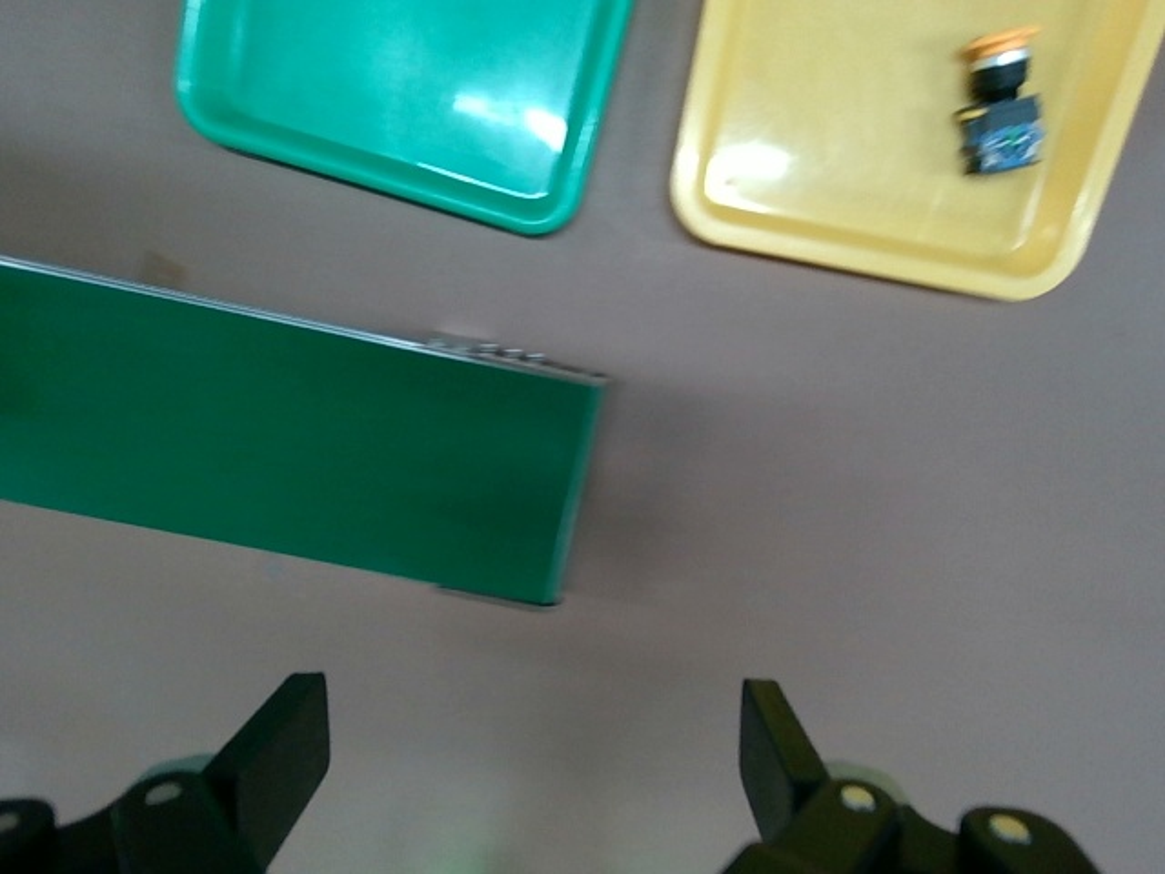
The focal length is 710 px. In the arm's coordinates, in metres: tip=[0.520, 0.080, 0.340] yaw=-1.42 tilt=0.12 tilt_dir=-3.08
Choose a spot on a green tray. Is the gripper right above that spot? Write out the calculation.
Green tray: pixel (459, 108)
Spot straight below the gripper: (569, 431)
Gap right in the picture ≈ -0.068 m
Gap up in the picture ≈ 0.198 m
Picture right, in the arm's axes = (cos(yaw), sin(yaw)) = (cos(-1.42), sin(-1.42)) = (0.150, -0.989)
Picture up, in the arm's axes = (-sin(yaw), cos(yaw)) = (0.989, 0.150)
Move = gap right · picture right + gap up · picture up = -0.068 · (0.150, -0.989) + 0.198 · (0.989, 0.150) = (0.186, 0.097) m
New position = tip + move = (0.520, 0.080) + (0.186, 0.097) = (0.706, 0.177) m
Distance to move = √(0.186² + 0.097²) = 0.210 m
Lined up (within 0.02 m)? 0.210 ≥ 0.02, so no
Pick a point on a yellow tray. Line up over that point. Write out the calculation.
Yellow tray: pixel (820, 150)
Spot straight below the gripper: (569, 431)
Gap right in the picture ≈ 0.162 m
Gap up in the picture ≈ 0.171 m
Picture right, in the arm's axes = (cos(yaw), sin(yaw)) = (cos(-1.42), sin(-1.42)) = (0.150, -0.989)
Picture up, in the arm's axes = (-sin(yaw), cos(yaw)) = (0.989, 0.150)
Move = gap right · picture right + gap up · picture up = 0.162 · (0.150, -0.989) + 0.171 · (0.989, 0.150) = (0.193, -0.135) m
New position = tip + move = (0.520, 0.080) + (0.193, -0.135) = (0.713, -0.055) m
Distance to move = √(0.193² + (-0.135)²) = 0.236 m
Lined up to begin with (within 0.02 m)? 0.236 ≥ 0.02, so no
